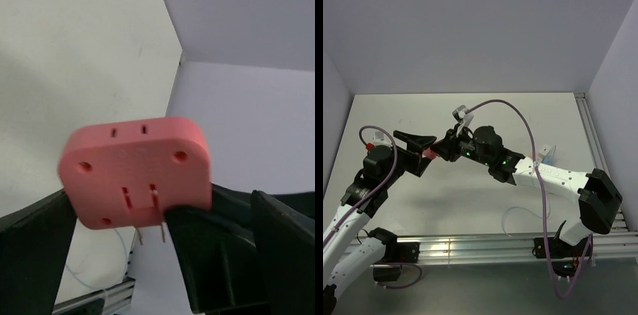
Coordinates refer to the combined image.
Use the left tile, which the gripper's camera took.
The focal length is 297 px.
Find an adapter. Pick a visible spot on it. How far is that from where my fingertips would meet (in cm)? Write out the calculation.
Where the fingertips would meet: pixel (164, 194), depth ≈ 14.9 cm
Adapter: pixel (132, 169), depth ≈ 12.2 cm
Forward = object depth - fingertip depth = 12.2 - 14.9 = -2.7 cm
Right of the fingertips ≈ -1.2 cm
Down from the fingertips ≈ -1.4 cm
Straight-line distance = √(forward² + right² + down²) = √((-2.7)² + (-1.2)² + (-1.4)²) = 3.3 cm
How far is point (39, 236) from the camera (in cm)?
10.6
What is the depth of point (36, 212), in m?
0.106
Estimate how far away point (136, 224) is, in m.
0.146
